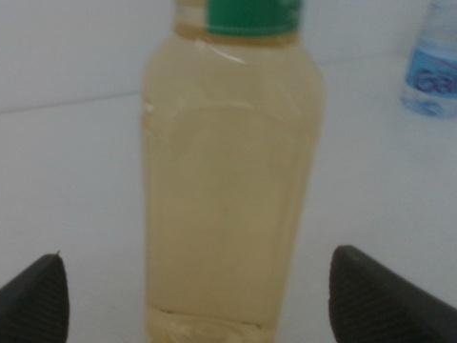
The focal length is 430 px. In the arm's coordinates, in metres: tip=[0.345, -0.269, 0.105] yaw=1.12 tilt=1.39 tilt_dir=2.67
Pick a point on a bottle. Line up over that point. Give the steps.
Bottle: pixel (448, 55)
Going straight down, the gripper lands: below the image
Gap right in the image ≈ 0.253 m
Gap up in the image ≈ 0.315 m
Image right, in the arm's axes = (cos(yaw), sin(yaw)) = (cos(1.12), sin(1.12)) = (0.436, 0.900)
Image up, in the arm's axes = (-sin(yaw), cos(yaw)) = (-0.900, 0.436)
Move = gap right × image right + gap up × image up = 0.253 × (0.436, 0.900) + 0.315 × (-0.900, 0.436) = (-0.173, 0.365) m
Goal = tip + move = (0.345, -0.269) + (-0.173, 0.365) = (0.172, 0.096) m
Distance to move = √((-0.173)² + 0.365²) = 0.404 m
Lined up already (within 0.02 m)? 0.404 ≥ 0.02, so no
